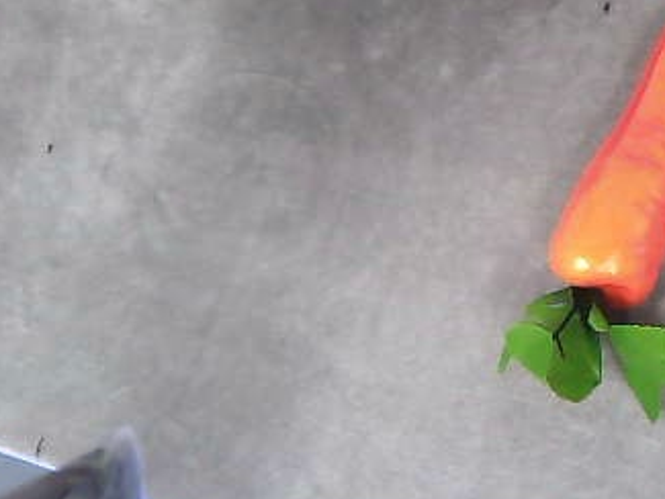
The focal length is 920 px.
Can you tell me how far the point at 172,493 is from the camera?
1.367 ft

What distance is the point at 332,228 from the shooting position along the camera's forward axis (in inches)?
16.31

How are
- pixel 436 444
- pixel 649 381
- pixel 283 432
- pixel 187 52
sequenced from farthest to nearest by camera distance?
pixel 187 52 → pixel 283 432 → pixel 436 444 → pixel 649 381

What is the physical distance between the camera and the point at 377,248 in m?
0.400

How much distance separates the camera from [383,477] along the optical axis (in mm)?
369

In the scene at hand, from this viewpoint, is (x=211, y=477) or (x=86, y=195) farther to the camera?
(x=86, y=195)

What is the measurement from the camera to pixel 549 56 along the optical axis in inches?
15.21

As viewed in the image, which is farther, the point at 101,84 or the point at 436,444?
the point at 101,84

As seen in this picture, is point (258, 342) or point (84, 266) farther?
point (84, 266)

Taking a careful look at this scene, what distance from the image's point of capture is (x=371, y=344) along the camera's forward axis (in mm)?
389

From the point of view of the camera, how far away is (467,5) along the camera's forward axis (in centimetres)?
41.3

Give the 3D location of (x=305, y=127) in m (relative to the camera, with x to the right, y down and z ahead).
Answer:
(-0.012, -0.057, 0.438)

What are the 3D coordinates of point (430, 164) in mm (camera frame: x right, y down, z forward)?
(42, -37, 399)

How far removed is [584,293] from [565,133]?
79mm

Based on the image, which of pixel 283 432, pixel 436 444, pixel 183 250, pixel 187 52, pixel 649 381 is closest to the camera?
pixel 649 381

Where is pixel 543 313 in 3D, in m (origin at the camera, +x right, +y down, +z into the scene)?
(0.077, 0.024, 0.333)

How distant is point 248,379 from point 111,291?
95mm

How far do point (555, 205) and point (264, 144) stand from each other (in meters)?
0.149

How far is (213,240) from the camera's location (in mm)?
445

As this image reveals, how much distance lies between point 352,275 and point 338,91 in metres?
0.091

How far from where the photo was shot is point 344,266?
15.97 inches

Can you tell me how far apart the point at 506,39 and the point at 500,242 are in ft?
0.303

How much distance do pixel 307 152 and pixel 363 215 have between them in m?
0.046
